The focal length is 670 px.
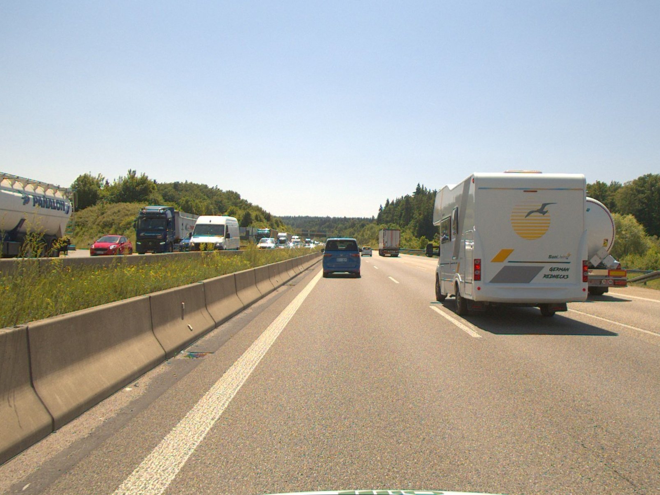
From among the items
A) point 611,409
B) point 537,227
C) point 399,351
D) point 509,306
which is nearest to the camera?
point 611,409

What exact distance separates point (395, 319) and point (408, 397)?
7008 millimetres

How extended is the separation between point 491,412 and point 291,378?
2548 mm

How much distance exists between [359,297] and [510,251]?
7986mm

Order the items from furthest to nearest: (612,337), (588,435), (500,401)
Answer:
1. (612,337)
2. (500,401)
3. (588,435)

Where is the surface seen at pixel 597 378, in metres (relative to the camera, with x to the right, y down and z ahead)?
(3.13, 1.46, 7.69)

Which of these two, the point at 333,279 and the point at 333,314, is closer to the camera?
the point at 333,314

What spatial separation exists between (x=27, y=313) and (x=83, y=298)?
1.65 metres

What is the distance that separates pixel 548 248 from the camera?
472 inches

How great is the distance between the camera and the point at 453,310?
15.6 metres

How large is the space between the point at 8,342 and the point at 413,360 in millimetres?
5201

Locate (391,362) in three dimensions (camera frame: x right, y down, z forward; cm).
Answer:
(81, 143, 867)

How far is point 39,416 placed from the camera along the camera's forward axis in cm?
533

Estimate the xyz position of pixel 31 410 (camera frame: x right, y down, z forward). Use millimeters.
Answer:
(-2338, 1217, 5335)

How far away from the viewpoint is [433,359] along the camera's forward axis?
900cm

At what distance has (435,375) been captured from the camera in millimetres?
7853

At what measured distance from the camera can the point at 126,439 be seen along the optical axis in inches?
206

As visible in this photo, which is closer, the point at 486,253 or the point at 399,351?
the point at 399,351

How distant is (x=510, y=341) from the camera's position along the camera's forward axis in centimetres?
1071

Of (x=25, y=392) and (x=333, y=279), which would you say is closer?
(x=25, y=392)

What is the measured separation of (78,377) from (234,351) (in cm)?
335

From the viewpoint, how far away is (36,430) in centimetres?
521

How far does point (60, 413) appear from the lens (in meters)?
5.63
